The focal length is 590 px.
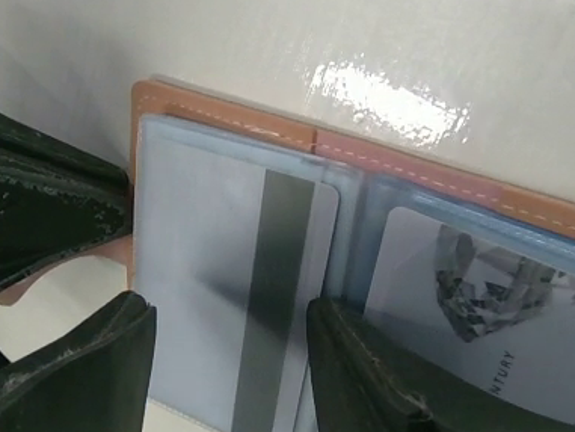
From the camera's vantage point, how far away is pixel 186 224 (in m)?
0.160

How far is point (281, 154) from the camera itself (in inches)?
5.60

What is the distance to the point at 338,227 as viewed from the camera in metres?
0.140

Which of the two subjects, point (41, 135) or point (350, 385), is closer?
point (350, 385)

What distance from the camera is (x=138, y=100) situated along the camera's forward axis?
165 mm

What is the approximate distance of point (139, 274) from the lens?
0.175m

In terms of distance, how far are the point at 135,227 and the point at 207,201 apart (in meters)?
0.030

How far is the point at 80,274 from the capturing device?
20.8 cm

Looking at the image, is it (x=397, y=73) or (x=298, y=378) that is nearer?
(x=397, y=73)

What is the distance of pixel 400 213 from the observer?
13.2 cm

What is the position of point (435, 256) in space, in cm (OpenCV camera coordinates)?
(3.2, 0.9, 13.0)

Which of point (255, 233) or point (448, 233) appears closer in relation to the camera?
point (448, 233)

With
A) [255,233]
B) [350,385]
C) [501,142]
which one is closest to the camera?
[350,385]

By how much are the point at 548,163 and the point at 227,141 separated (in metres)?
0.072

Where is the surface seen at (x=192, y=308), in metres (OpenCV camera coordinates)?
(-0.027, 0.027, 0.168)

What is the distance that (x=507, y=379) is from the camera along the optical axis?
0.418ft

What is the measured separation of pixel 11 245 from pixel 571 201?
5.30 inches

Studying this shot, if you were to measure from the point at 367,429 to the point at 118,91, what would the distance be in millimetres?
125

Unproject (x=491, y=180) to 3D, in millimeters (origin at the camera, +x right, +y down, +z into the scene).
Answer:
(41, -7, 124)

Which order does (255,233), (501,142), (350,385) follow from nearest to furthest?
(350,385) < (501,142) < (255,233)

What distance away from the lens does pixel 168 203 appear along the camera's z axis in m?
0.161

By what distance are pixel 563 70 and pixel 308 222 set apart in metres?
0.062

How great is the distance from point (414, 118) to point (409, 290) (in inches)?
1.50
